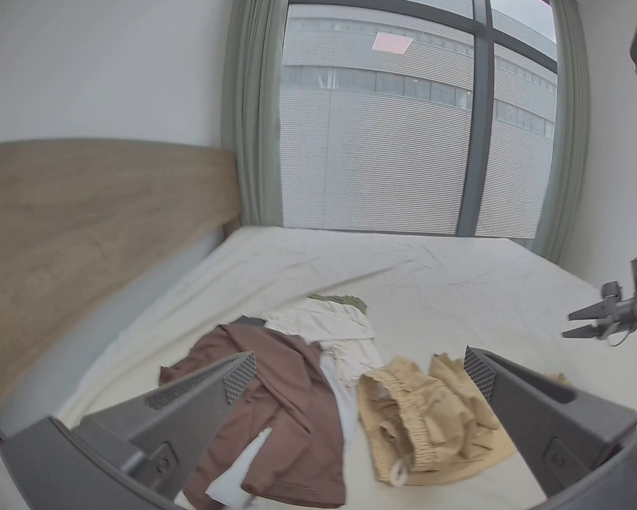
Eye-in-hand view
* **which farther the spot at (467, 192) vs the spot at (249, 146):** The spot at (467, 192).
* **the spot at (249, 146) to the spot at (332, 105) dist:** 2 ft.
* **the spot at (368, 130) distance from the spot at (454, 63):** 3 ft.
